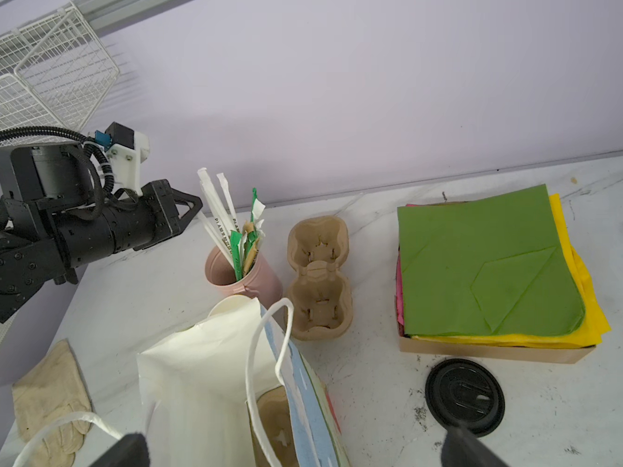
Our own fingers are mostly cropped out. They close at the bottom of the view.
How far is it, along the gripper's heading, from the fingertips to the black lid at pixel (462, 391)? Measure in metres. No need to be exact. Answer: 0.22 metres
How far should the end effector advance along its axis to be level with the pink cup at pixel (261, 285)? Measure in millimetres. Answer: 375 millimetres
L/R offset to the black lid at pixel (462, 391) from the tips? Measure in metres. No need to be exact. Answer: 0.22 metres right
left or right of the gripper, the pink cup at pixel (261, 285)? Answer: left
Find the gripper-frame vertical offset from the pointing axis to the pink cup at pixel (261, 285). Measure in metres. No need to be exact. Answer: 0.16 metres down
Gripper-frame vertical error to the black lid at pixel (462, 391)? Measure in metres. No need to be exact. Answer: 0.22 metres down
